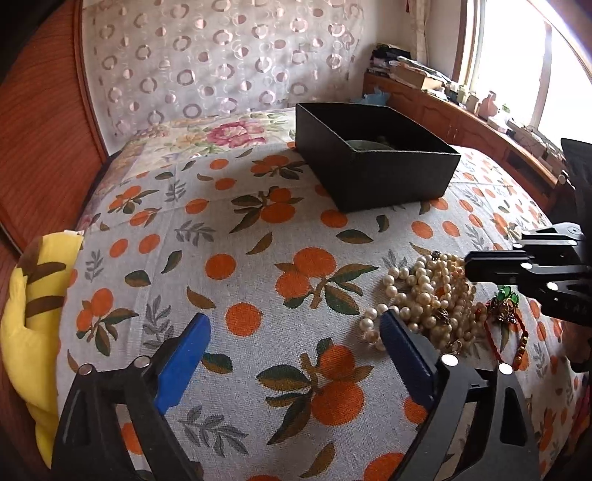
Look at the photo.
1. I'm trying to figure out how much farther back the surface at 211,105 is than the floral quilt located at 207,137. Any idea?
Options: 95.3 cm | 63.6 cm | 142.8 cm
63.6 cm
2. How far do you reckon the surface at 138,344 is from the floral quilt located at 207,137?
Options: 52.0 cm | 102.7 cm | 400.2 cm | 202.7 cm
102.7 cm
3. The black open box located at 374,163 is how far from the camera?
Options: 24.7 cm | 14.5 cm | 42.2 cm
14.5 cm
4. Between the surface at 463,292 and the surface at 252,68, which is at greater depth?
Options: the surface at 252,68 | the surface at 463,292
the surface at 252,68
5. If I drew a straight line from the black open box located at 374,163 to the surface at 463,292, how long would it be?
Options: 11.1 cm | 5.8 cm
11.1 cm
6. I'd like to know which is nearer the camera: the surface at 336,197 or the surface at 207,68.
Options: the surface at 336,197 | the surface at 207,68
the surface at 336,197
